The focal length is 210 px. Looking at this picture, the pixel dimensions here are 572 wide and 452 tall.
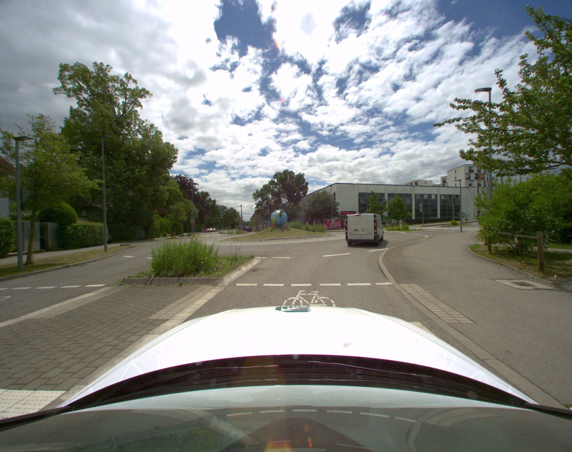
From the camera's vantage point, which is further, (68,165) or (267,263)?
(68,165)

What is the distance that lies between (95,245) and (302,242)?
2013cm

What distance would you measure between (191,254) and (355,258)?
241 inches

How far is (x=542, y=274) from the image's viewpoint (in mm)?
5159

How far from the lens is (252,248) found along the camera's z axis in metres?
13.3

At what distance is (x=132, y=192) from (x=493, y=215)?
34.2 m

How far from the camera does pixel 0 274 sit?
7.58 meters

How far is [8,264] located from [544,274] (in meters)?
20.1

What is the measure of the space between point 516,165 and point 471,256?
3.09 meters

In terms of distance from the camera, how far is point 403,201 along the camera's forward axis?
146 feet

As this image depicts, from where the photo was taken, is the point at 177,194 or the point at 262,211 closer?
the point at 177,194

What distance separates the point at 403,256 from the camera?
8.16m

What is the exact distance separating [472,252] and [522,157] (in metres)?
3.61

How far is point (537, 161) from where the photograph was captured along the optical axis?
6.30 meters

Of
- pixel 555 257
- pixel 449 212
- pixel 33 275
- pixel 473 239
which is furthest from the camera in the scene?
pixel 449 212

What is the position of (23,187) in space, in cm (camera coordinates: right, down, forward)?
(-1035, -142, 829)

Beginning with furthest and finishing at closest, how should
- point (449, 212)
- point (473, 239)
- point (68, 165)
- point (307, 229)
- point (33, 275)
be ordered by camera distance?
1. point (449, 212)
2. point (307, 229)
3. point (473, 239)
4. point (68, 165)
5. point (33, 275)

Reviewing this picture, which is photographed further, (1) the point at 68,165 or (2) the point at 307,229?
(2) the point at 307,229

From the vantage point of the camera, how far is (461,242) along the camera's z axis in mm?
11413

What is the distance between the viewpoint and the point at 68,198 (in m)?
10.8

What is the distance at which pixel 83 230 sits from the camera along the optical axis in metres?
18.4

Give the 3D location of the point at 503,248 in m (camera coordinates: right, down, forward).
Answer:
(8.79, 0.95, 8.82)

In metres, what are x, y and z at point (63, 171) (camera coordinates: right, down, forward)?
(-10.01, -2.34, 9.47)
